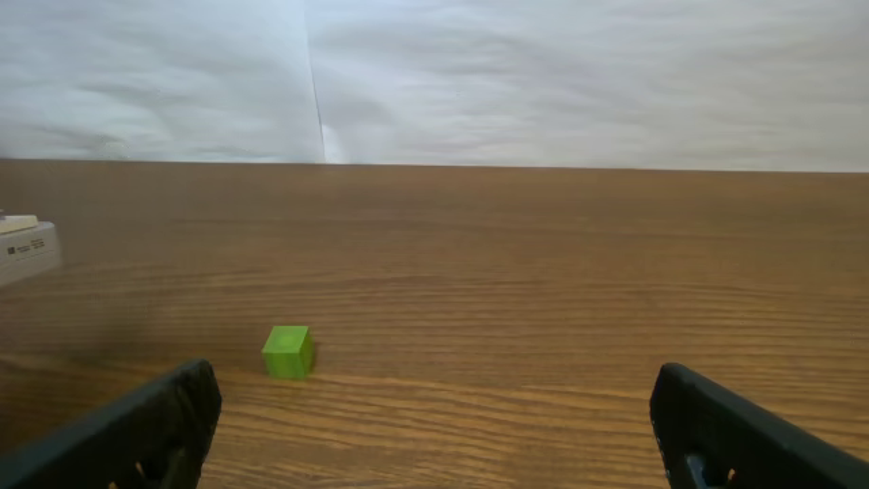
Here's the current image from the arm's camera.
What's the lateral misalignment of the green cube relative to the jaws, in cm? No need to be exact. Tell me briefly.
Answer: My estimate is 10 centimetres left.
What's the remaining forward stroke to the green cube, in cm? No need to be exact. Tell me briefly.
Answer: About 16 centimetres along the axis.
